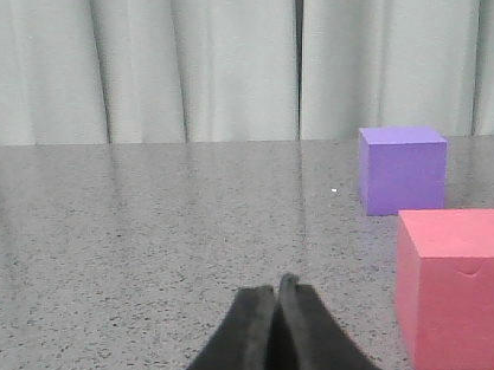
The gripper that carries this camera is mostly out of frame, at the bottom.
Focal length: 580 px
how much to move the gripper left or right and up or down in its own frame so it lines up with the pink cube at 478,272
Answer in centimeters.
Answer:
right by 9.2 centimeters and down by 5.2 centimeters
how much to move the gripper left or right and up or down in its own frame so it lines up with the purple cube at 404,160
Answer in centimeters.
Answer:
right by 10.6 centimeters and down by 6.3 centimeters
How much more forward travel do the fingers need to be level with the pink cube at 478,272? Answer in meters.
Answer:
0.131 meters
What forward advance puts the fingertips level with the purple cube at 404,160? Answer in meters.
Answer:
0.334 meters
